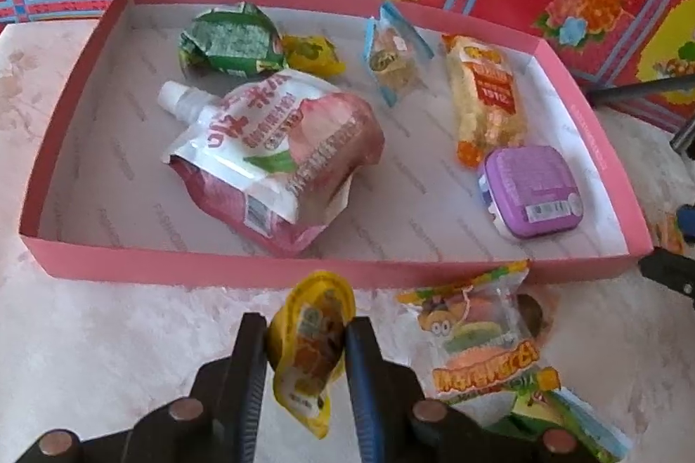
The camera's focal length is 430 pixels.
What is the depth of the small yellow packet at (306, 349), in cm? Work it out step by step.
Physical size ≈ 4.1 cm
Endpoints: (293, 416), (322, 271)
Size in pixels = √((322 - 293)² + (416 - 271)²) = 148 px
Depth = focal length · physical size / size in pixels = 430 · 4.1 / 148 = 11.9 cm
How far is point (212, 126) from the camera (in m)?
0.160
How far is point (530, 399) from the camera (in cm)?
12.5
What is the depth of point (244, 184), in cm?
14.8
